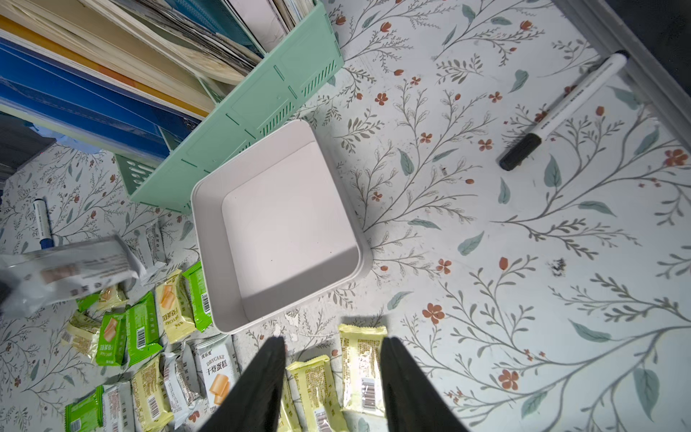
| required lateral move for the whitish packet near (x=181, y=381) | left |
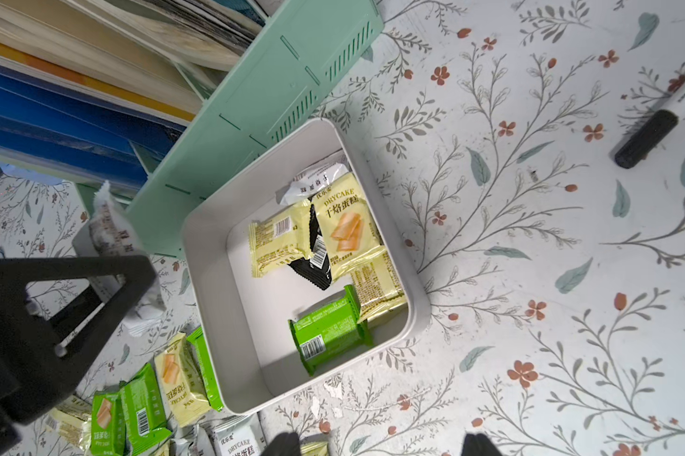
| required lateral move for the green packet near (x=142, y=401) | left |
